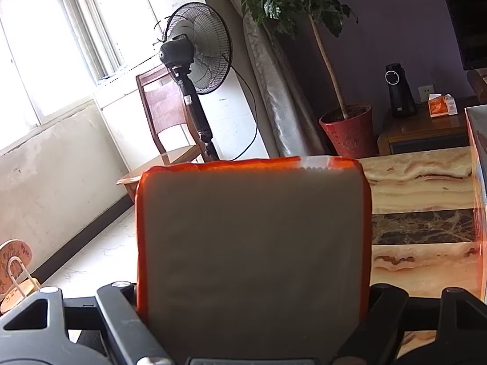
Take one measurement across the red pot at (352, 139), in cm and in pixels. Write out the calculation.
Physical size ≈ 21.1 cm
Edge pixels: (327, 135), (372, 129)
Size in pixels = √((372 − 327)² + (135 − 129)²) = 45 px
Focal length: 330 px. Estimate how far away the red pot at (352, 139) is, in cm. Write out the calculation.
Depth = focal length × physical size ÷ size in pixels = 330 × 21.1 ÷ 45 = 154.7 cm
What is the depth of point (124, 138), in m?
2.49
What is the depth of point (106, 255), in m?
2.07
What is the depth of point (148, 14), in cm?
224.9
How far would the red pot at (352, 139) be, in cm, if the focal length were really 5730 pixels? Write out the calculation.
Depth = focal length × physical size ÷ size in pixels = 5730 × 21.1 ÷ 45 = 2686.7 cm
